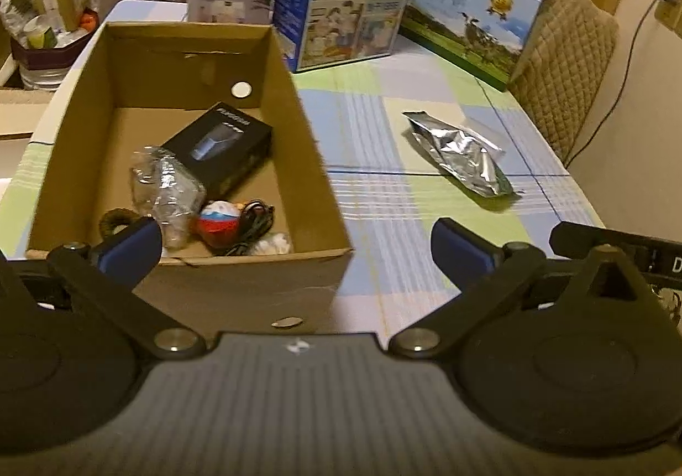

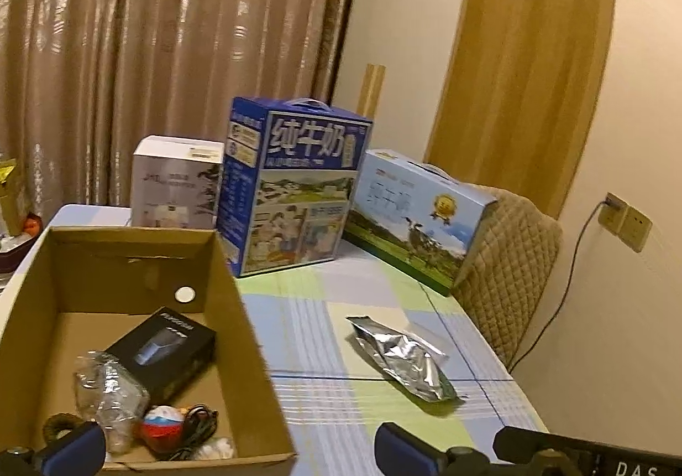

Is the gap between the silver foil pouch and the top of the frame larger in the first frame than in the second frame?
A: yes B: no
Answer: B
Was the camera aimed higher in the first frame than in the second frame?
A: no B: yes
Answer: A
